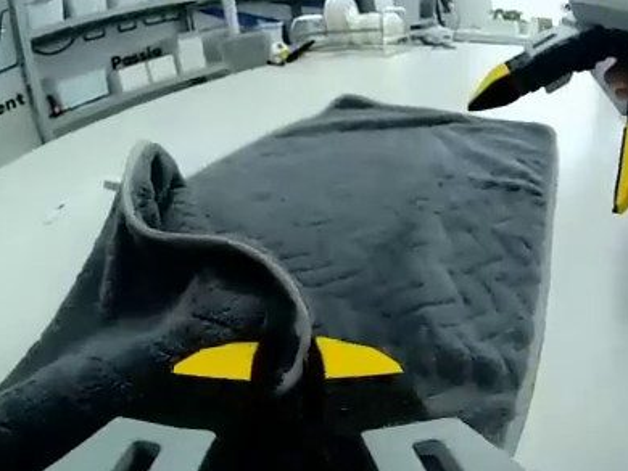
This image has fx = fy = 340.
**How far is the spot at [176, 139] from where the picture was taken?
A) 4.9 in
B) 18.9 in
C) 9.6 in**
B

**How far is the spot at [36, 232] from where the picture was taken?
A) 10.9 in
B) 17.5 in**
A

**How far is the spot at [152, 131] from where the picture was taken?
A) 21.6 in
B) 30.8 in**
A

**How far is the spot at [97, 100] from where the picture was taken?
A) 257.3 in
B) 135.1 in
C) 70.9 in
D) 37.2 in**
C

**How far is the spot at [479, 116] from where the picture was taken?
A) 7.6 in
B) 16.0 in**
B

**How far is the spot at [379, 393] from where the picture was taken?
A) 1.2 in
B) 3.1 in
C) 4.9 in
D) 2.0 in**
B

